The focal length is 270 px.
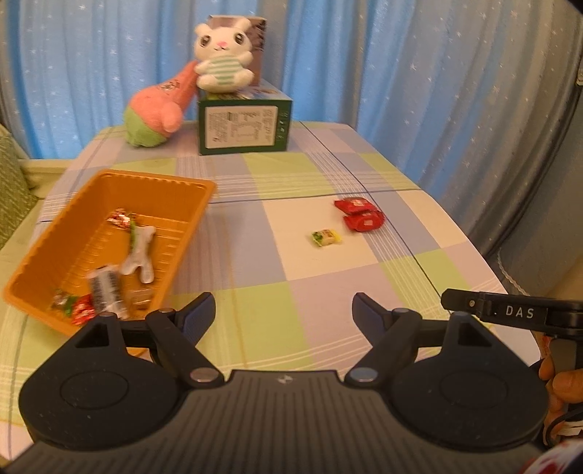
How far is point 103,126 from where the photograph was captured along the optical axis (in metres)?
0.870

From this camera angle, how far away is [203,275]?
13.30 inches

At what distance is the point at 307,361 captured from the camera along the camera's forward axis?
0.269 m

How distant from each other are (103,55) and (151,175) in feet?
2.530

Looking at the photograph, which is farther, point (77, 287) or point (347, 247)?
point (347, 247)

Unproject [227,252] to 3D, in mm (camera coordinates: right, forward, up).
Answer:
(-79, 373, -31)

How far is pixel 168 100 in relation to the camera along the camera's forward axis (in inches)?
21.10

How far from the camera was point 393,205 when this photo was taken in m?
0.514

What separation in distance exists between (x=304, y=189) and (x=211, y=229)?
199 millimetres

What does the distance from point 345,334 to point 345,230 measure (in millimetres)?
191

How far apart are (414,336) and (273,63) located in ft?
2.706

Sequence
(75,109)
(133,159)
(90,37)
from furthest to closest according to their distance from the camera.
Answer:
(75,109), (90,37), (133,159)

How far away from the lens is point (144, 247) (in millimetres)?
326

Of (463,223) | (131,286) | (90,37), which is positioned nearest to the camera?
(131,286)

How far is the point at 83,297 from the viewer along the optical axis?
25.6 cm

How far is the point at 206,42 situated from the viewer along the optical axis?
0.458 metres

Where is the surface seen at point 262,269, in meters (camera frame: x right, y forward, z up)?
(-0.028, 0.359, -0.052)

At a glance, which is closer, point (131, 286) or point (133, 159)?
point (131, 286)

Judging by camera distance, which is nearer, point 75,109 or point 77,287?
point 77,287

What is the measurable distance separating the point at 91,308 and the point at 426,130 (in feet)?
3.653

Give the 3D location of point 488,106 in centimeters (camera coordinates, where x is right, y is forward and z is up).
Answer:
(82.9, 78.2, 50.3)

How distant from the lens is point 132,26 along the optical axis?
1.942 ft

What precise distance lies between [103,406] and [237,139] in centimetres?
58.0
